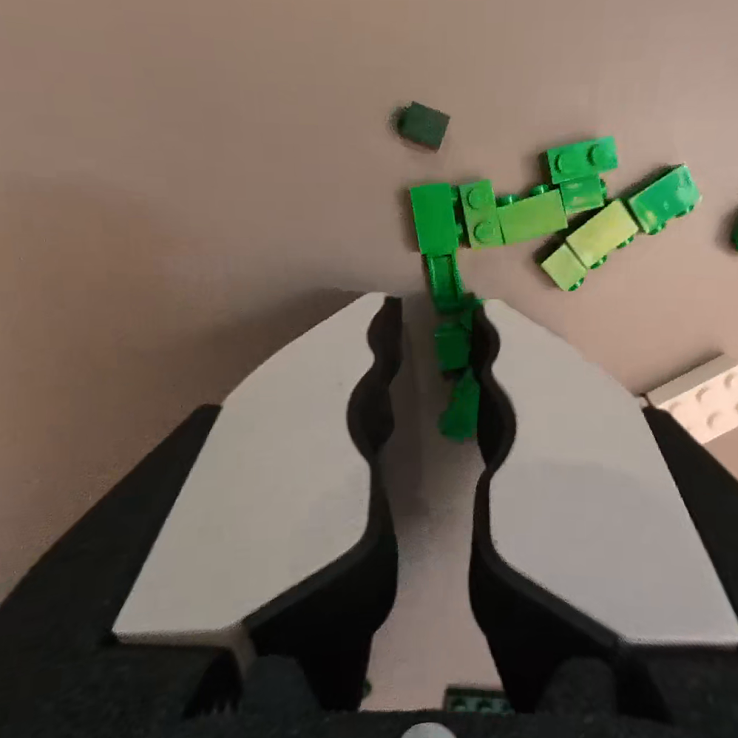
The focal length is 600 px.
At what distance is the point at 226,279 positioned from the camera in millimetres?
159

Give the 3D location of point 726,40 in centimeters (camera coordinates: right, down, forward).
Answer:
(8.7, -8.0, 13.3)

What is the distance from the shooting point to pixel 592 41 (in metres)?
0.136

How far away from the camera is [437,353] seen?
0.152 meters

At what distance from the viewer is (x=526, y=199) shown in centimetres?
14.0

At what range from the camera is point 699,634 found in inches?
2.37

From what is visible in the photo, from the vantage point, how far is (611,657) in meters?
0.060

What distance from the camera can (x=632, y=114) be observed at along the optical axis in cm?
13.9

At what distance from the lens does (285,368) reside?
10.5cm

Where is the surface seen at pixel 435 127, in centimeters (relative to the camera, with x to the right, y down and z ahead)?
(1.7, -5.7, 13.7)

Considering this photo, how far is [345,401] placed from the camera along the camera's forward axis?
0.096 metres
